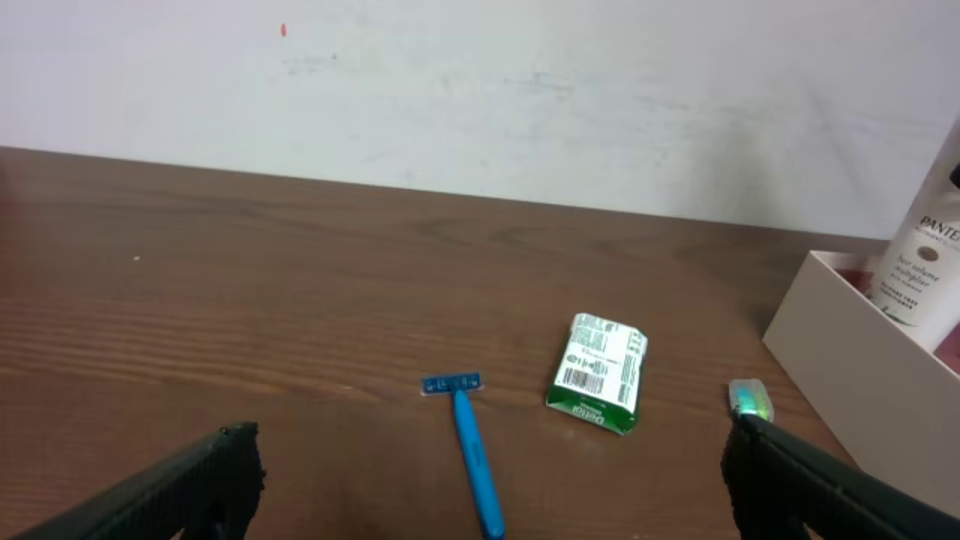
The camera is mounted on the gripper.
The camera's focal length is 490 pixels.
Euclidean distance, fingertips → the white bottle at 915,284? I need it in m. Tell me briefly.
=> Measured at the fingertips, my distance to the white bottle at 915,284 is 0.345 metres.
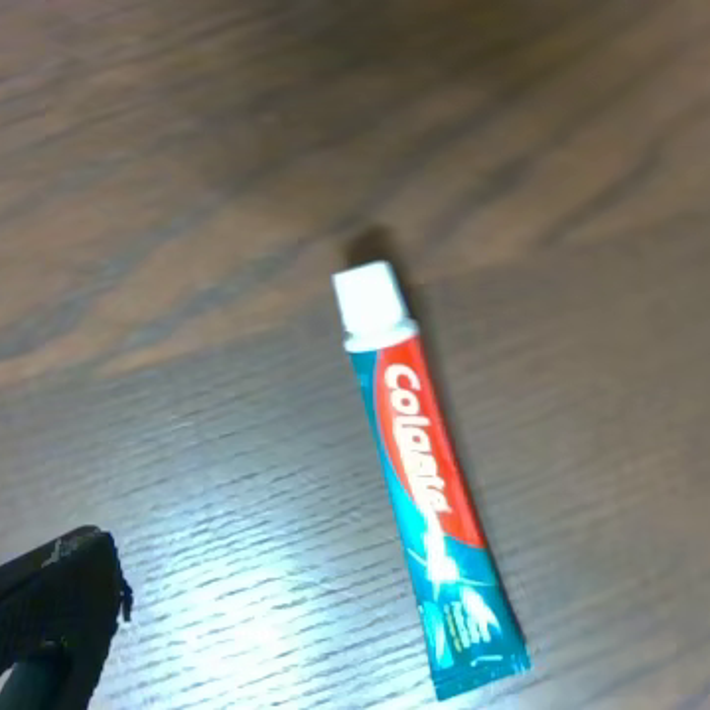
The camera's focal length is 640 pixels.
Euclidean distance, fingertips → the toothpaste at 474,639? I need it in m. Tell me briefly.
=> Measured at the fingertips, my distance to the toothpaste at 474,639 is 0.131 metres.
